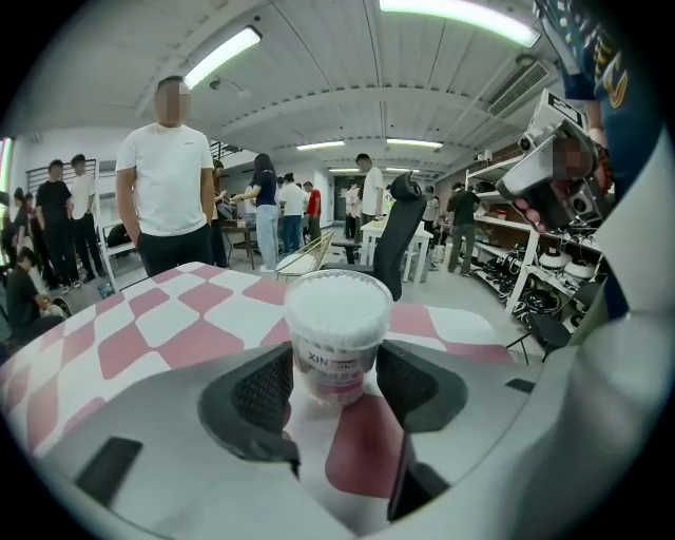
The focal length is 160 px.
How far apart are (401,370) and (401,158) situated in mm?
6256

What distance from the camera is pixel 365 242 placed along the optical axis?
136.9 cm

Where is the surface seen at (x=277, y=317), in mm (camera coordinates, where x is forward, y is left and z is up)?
(172, 66, -58)

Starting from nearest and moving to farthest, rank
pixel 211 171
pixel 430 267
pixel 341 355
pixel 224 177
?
pixel 341 355, pixel 211 171, pixel 430 267, pixel 224 177

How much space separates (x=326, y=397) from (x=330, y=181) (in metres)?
5.95

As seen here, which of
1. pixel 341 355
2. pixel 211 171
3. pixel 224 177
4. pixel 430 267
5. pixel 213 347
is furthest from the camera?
pixel 224 177

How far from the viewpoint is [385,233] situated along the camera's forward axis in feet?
3.70

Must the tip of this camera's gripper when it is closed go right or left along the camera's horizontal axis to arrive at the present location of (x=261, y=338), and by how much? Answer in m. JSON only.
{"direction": "left", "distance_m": 0.082}

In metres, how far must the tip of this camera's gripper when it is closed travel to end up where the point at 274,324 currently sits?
0.09

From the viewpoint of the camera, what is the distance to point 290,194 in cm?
260.2

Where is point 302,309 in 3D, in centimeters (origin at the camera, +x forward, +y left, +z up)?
(7.3, 1.6, -2.0)

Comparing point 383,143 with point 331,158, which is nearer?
point 383,143

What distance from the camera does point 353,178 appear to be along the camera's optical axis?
506.4cm

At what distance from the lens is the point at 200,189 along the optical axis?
69.9 cm

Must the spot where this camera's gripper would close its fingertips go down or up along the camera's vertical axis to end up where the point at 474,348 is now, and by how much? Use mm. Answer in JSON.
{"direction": "down", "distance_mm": 31}

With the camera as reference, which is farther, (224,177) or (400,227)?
(224,177)

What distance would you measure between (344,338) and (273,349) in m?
0.04

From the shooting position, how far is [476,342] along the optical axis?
0.13 meters

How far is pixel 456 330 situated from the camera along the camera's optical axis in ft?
0.50

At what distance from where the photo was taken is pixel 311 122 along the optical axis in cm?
273.2

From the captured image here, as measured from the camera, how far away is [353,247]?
4.177 ft

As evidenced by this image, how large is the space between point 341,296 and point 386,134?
4.67 meters

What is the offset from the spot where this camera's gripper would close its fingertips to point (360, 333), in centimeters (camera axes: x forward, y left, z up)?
(-4.4, -0.3, 2.4)

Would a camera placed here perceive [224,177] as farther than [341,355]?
Yes

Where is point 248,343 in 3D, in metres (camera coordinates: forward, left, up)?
(0.133, 0.083, -0.073)

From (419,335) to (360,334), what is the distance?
0.400 ft

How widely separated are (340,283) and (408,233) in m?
0.83
